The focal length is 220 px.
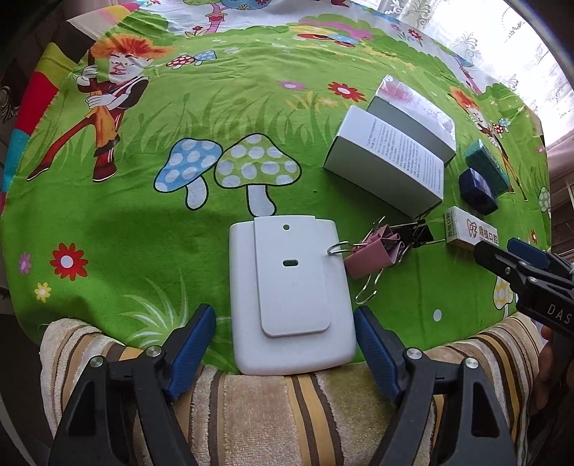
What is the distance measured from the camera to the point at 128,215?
0.12 metres

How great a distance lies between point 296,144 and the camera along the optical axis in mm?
153

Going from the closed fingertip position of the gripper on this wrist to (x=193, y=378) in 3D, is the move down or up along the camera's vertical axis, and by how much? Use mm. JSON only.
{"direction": "down", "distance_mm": 25}

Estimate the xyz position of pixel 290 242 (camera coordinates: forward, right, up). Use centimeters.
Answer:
(11.7, 0.4, 0.3)

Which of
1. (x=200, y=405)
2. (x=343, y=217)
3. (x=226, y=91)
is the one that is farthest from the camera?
(x=226, y=91)

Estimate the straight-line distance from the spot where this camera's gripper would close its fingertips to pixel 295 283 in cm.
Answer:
2.9

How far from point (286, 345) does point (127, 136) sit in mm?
206

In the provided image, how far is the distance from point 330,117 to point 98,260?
0.710 ft

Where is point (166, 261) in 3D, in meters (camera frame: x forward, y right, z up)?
(0.121, -0.071, -0.008)

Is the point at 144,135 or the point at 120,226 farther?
the point at 144,135

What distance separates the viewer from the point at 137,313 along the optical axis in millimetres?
110

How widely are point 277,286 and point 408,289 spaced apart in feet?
0.32

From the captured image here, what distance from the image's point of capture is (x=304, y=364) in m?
0.10

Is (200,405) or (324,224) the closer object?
(200,405)

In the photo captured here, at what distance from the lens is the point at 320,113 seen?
16.6cm

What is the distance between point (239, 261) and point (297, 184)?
0.220 feet

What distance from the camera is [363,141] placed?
11.8 centimetres

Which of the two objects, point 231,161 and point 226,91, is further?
point 226,91

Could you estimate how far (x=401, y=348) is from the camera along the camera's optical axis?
0.08m

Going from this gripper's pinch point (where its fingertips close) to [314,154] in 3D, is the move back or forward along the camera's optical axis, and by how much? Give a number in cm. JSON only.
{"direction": "forward", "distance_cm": 2.2}

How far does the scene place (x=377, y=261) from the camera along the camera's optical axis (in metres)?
0.11

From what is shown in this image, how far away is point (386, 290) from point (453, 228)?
0.08 m

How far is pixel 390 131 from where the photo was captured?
12.5 centimetres

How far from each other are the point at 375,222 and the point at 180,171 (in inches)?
5.53

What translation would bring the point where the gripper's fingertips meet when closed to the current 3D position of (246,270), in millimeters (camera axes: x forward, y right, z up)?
(-20, -18, 23)

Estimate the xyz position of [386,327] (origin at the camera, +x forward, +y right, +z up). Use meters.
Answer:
(0.128, 0.068, -0.052)

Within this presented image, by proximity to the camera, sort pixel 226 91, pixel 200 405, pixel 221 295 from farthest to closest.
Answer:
pixel 226 91 → pixel 221 295 → pixel 200 405
